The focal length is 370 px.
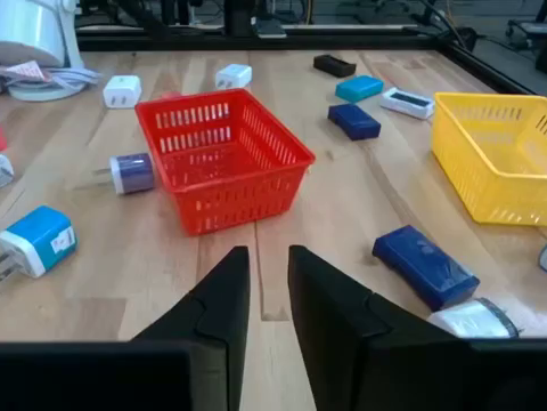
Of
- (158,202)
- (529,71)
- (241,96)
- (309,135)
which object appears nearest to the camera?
(158,202)

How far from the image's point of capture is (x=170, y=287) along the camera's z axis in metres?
0.250

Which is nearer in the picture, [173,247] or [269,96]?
[173,247]

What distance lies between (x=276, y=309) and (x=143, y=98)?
1.227 ft

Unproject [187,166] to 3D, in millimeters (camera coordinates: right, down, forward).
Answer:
(-85, -39, 361)

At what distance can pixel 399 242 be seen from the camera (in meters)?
0.274

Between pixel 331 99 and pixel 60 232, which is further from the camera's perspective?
pixel 331 99

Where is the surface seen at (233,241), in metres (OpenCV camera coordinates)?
(-0.032, 0.028, 0.289)

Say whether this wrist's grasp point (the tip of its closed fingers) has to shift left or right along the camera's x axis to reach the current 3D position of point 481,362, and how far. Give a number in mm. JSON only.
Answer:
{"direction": "right", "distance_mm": 18}

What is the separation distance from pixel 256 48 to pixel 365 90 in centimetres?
26.4

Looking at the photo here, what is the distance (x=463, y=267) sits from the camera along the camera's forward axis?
0.843 feet

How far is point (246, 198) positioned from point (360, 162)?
160 mm

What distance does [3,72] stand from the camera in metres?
0.434

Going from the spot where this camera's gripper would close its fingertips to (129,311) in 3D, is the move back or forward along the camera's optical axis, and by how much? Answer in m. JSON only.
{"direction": "forward", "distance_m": 0.124}

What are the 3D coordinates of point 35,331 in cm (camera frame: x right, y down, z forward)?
(-14.8, 7.8, 21.8)

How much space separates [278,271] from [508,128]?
30.2cm

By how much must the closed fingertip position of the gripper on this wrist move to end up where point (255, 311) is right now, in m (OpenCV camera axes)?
(-0.013, 0.051, 0.131)

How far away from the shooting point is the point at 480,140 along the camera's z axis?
409 millimetres

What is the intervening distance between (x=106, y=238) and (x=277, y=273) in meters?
0.137

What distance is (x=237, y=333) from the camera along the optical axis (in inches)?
2.82

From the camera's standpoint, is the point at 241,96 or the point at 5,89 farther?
the point at 5,89

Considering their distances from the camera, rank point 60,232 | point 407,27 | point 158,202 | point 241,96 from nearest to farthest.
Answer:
point 60,232 → point 158,202 → point 241,96 → point 407,27

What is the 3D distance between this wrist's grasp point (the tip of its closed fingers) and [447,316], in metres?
0.147

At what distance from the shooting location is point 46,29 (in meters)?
0.430

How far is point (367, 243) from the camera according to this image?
11.69 inches

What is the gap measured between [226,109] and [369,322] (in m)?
0.343

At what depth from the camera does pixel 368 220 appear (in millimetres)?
317
